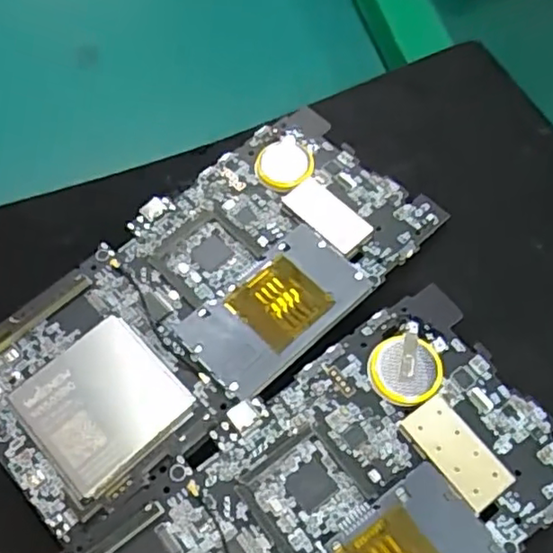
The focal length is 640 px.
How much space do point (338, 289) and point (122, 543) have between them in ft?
0.320

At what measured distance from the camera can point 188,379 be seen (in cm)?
19.3

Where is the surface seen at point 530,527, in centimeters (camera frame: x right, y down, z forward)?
(6.7, 6.6, 17.1)

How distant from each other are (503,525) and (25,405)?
0.450ft

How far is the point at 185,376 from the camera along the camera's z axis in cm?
19.3

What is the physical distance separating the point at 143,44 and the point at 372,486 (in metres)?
0.577

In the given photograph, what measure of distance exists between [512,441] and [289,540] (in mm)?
68

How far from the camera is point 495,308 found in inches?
8.33

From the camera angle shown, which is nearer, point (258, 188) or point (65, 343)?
point (65, 343)

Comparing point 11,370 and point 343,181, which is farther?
point 343,181

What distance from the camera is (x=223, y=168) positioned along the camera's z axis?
0.227m

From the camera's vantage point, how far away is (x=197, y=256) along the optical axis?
21.1 cm

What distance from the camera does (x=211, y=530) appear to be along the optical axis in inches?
6.63

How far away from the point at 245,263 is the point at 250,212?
19 mm

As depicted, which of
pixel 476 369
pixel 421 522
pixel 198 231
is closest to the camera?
pixel 421 522

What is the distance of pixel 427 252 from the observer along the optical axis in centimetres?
21.5

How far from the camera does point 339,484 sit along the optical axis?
0.175 m

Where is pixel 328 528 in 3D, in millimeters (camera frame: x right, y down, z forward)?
(14, 67, 170)

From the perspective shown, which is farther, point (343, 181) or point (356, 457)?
point (343, 181)

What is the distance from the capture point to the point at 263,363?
0.622ft

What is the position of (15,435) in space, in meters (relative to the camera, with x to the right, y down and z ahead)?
(-0.076, 0.047, 0.183)

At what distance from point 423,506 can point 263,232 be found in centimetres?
9.8

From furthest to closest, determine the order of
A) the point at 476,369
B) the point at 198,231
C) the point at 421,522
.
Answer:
the point at 198,231
the point at 476,369
the point at 421,522
